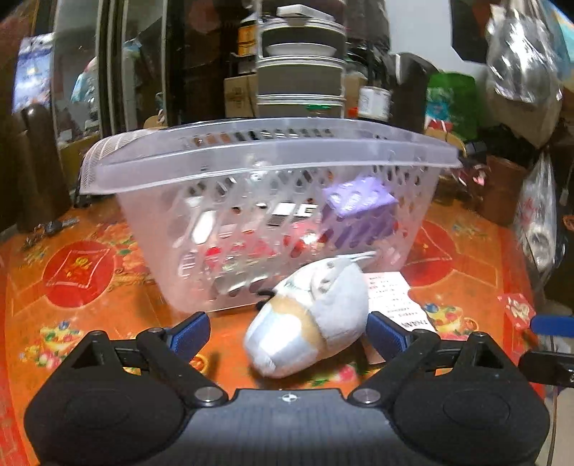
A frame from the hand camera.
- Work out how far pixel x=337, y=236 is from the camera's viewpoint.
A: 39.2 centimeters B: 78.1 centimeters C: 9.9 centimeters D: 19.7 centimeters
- D
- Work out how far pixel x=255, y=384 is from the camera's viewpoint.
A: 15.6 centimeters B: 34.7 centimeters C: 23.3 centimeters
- A
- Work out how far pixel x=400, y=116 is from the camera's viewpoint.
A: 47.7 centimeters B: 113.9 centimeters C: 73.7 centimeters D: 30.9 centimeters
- A
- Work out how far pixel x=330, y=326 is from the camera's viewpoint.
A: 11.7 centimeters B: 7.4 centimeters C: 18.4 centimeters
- A
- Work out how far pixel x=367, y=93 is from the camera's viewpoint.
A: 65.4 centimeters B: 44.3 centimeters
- B
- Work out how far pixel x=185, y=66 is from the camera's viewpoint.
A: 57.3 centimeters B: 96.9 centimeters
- B
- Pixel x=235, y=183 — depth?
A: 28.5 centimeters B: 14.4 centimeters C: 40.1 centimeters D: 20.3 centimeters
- B
